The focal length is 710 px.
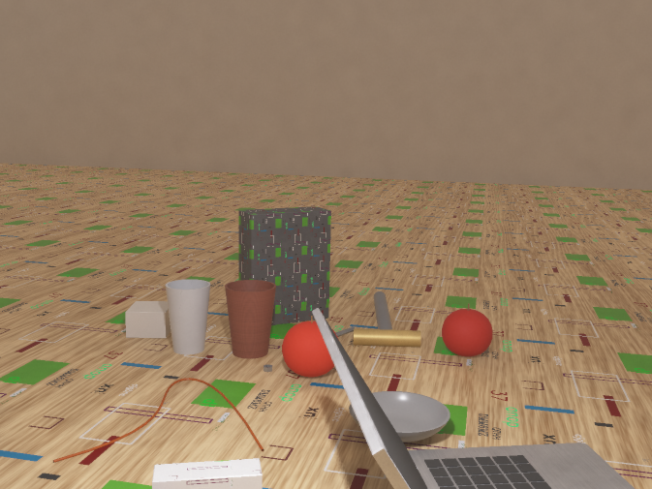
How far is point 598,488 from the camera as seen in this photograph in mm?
711

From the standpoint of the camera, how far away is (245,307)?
1071 millimetres

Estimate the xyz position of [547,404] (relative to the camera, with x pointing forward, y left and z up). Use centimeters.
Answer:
(94.7, -29.6, -21.3)

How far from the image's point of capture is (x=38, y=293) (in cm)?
144.9

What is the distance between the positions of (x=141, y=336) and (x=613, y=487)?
2.504ft

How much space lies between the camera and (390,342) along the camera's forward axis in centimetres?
115.8

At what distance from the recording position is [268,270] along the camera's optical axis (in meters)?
1.246

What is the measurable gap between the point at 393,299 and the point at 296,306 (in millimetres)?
263

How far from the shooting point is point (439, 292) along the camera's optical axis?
1528 mm

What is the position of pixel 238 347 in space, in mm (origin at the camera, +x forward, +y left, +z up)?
(1094, 134, -159)

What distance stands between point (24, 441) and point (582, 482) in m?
0.612

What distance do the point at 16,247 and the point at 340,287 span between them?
3.100 feet

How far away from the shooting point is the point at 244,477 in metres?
0.605

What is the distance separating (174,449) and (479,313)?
534 millimetres

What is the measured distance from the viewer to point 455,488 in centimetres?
70.3

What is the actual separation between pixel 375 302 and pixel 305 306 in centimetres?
15.1

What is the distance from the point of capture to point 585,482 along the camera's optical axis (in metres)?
0.722

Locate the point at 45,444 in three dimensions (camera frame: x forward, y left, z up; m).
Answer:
(0.802, 0.318, -0.227)
